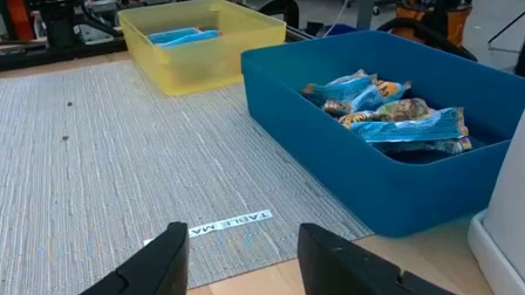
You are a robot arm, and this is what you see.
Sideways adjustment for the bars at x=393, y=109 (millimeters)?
Right: 170 mm.

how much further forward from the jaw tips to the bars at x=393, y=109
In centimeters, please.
About 27.5 cm.

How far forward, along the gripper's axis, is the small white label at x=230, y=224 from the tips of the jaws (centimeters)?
About 16.0 cm.

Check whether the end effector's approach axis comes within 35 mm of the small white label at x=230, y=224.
No.

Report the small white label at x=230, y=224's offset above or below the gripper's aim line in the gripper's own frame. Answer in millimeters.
Down: 81 mm.

